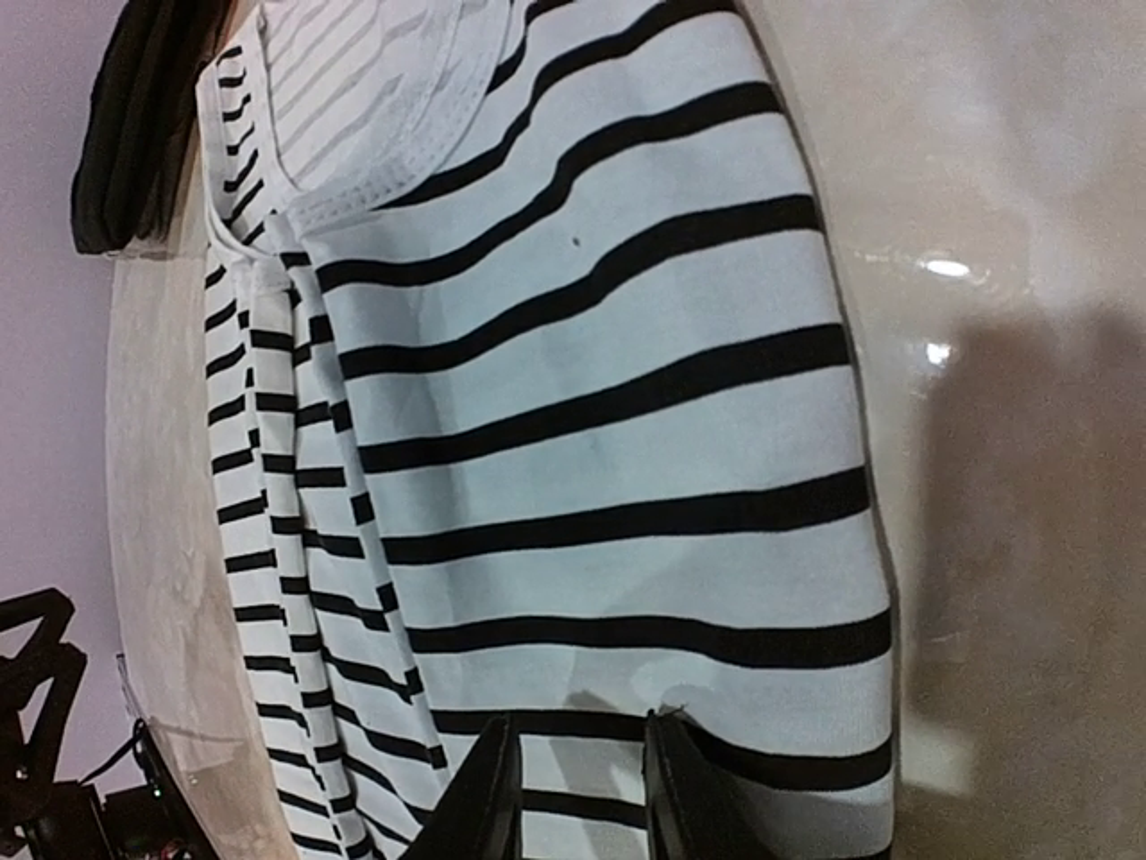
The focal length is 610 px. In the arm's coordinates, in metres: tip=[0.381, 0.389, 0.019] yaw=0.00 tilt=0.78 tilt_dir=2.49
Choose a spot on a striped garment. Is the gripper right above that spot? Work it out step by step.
Striped garment: at (534, 260)
Going straight down, the gripper lands at: (621, 718)
Error right in the picture ≈ -0.017 m
Error up in the picture ≈ 0.084 m
Picture right, in the arm's axes = (cos(yaw), sin(yaw)) = (cos(0.00), sin(0.00)) = (1.000, 0.000)
Picture up, in the arm's axes = (-sin(yaw), cos(yaw)) = (0.000, 1.000)
Move = error right × picture right + error up × picture up = -0.017 × (1.000, 0.000) + 0.084 × (0.000, 1.000) = (-0.017, 0.084) m
Target = tip + move = (0.381, 0.389) + (-0.017, 0.084) = (0.364, 0.473) m
Distance to move = √((-0.017)² + 0.084²) = 0.086 m
Lined up (within 0.02 m)? 0.086 ≥ 0.02, so no
